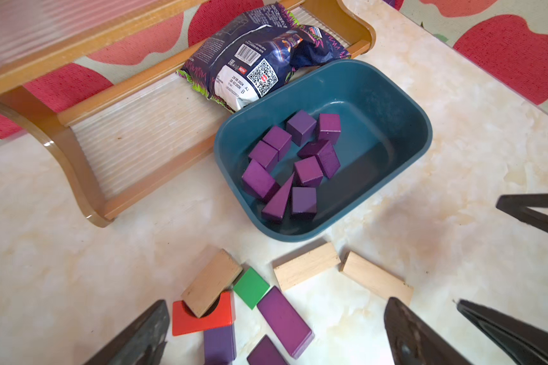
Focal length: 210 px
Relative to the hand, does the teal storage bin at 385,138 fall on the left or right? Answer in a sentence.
For alignment with the teal storage bin at 385,138, the direction of travel is right.
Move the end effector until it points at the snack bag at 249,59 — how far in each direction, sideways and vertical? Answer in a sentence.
Getting the TCP in line with the snack bag at 249,59 takes 1.2 inches to the left and 4.0 inches up.
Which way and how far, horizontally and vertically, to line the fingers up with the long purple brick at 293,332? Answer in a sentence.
Getting the TCP in line with the long purple brick at 293,332 takes 0.8 inches to the right and 5.2 inches down.
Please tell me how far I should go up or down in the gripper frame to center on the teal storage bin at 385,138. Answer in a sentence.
The tool-frame vertical offset from the gripper line to the teal storage bin at 385,138 comes out to 0.2 inches up.
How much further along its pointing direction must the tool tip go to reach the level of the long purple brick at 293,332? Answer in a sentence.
The remaining forward travel before the fingers are even with the long purple brick at 293,332 is 2.7 inches.
